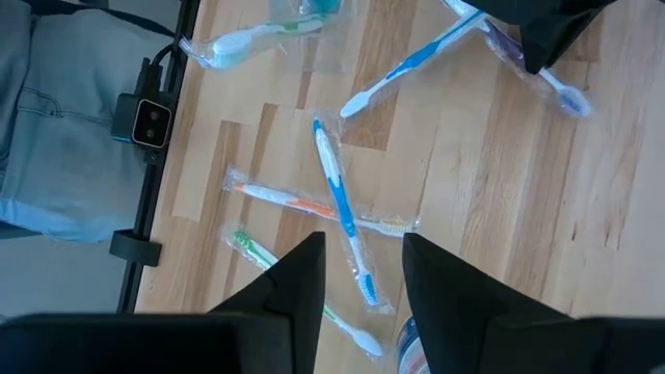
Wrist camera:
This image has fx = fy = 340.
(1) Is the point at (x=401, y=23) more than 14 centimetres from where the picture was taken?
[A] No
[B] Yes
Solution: [B]
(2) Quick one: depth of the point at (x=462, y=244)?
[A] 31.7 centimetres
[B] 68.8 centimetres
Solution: [A]
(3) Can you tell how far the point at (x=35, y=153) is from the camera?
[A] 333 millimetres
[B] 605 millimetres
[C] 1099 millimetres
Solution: [B]
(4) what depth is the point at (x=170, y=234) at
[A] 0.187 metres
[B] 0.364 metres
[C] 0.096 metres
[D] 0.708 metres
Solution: [B]
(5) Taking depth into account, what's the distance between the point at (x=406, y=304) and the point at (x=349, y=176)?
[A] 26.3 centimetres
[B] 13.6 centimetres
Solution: [B]
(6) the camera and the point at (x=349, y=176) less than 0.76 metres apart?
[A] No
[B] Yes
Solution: [B]
